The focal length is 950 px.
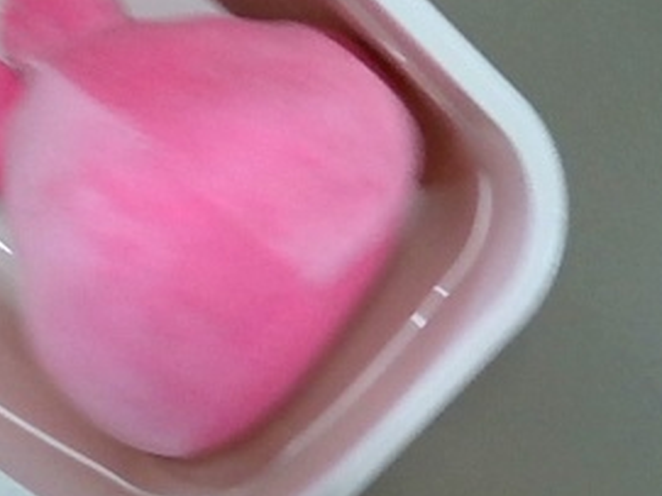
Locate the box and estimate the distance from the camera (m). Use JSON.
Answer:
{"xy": [504, 248], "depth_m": 0.358}

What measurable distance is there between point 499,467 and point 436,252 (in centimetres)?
16.3

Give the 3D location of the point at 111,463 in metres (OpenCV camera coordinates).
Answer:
(-0.096, 0.094, 0.405)

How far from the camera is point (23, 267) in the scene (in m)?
0.36

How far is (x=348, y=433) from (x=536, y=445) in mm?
189

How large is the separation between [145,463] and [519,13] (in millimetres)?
277

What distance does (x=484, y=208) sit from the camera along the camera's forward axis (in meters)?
0.38

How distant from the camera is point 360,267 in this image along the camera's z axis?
0.36 metres

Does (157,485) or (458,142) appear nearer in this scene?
(458,142)

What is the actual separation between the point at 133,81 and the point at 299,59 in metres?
0.06

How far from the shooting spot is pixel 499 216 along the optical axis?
0.37m

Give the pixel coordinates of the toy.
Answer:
[199, 226]

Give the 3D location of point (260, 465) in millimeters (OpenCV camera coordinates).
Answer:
(-31, 96, 409)

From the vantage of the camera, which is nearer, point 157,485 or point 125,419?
point 125,419

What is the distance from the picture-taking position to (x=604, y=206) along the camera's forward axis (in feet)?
1.62

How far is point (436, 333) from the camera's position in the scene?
1.212 feet

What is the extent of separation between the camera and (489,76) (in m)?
0.33

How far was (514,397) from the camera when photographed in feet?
1.68
